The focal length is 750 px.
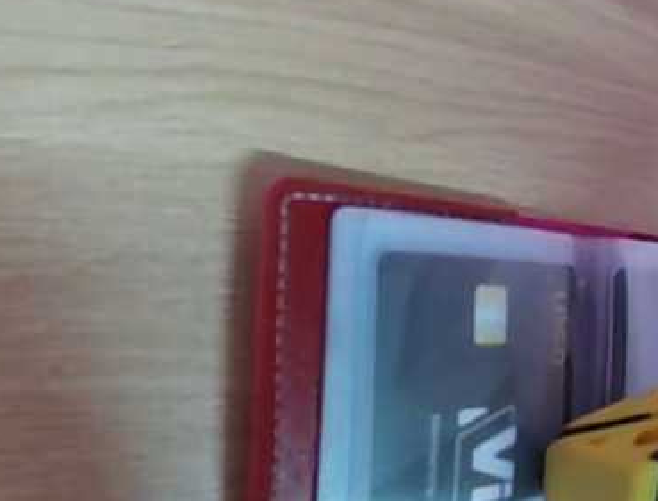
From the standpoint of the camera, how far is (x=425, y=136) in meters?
0.14

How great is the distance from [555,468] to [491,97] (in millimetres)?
77

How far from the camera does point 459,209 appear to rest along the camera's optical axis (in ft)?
0.48

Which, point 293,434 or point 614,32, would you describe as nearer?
point 293,434

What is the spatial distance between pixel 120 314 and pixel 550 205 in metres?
0.10

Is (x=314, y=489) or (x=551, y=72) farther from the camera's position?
(x=551, y=72)

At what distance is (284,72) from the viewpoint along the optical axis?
0.13 m

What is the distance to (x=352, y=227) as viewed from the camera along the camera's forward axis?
125mm

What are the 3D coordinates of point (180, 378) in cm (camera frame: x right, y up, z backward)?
(-2.4, -2.0, -11.7)

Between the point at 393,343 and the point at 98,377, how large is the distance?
49mm

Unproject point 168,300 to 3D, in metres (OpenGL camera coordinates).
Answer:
(-0.025, -0.008, -0.117)

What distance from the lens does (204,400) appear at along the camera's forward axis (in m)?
0.12

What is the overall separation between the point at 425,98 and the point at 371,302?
0.146ft

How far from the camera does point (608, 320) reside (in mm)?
157

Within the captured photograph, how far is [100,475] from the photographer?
0.360ft

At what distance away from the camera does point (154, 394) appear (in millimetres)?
115

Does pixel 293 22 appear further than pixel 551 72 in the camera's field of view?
No

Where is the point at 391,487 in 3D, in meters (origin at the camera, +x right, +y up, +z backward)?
(0.011, -0.041, -0.127)

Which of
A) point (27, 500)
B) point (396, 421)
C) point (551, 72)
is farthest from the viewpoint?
point (551, 72)

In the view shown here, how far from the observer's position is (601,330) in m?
0.16

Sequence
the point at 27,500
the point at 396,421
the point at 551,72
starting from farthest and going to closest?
the point at 551,72
the point at 396,421
the point at 27,500
